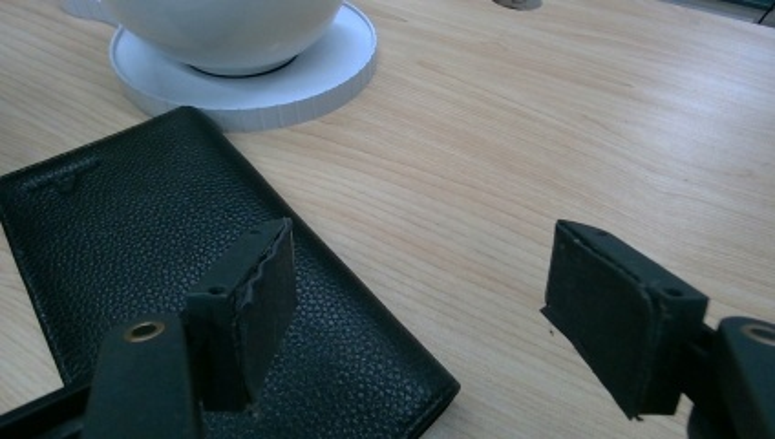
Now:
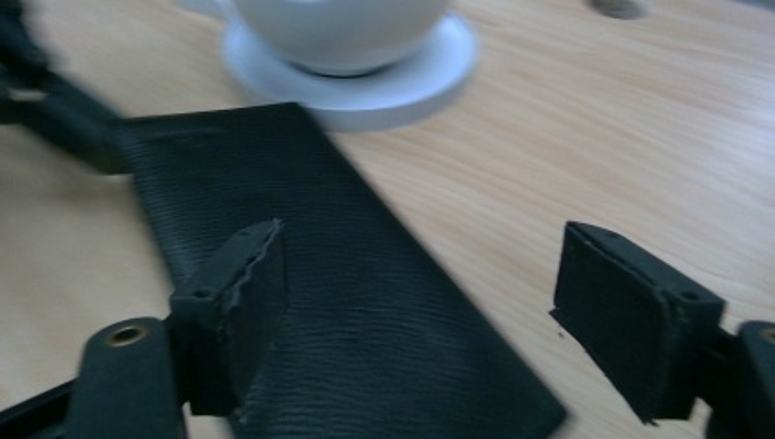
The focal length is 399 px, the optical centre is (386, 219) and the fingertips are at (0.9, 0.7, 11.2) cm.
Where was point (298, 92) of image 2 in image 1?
[195, 95]
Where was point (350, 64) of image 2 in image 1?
[246, 62]
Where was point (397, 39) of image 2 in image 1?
[293, 31]
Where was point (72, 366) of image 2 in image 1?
out of view
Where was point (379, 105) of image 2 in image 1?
[279, 101]
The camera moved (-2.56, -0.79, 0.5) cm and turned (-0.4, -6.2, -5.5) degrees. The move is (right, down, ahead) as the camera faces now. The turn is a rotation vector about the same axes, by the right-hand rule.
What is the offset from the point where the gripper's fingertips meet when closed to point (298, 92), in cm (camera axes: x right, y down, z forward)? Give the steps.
Same point in image 1: (195, 95)
Lens distortion: small
Without the rotation = (195, 95) rotated by (0.4, 6.2, 5.5) degrees = (257, 82)
Shift in x = 257 - 298 = -41 px
Pixels from centre = 257 - 386 = -129 px
Depth = (focal length * move right - pixels from centre * move ahead) / shift = (399 * (-2.56) - (-129) * 0.5) / (-41) = (-1021.44 - (-64.5)) / (-41) = -956.94 / (-41) = 23.3 cm
Right of the camera = (x - centre x) * depth / focal length = (298 - 386) * 23.3 / 399 = -5.1 cm
Down from the camera = (y - centre y) * depth / focal length = (92 - 219) * 23.3 / 399 = -7.4 cm
Offset = (right, down, depth) - fingertips = (-5.1, -7.4, 23.3) - (0.9, 0.7, 11.2) = (-6.0, -8.1, 12.1) cm
Between the fingers? no
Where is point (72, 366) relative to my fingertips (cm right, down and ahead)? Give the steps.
Same point in image 1: out of view, so can't triangulate
Estimated depth ~ 13.8 cm
Right of the camera ~ -11.0 cm
Down from the camera ~ 5.2 cm
Offset = (right, down, depth) - fingertips = (-11.0, 5.2, 13.8) - (0.9, 0.7, 11.2) = (-11.9, 4.5, 2.6) cm
Between the fingers? no
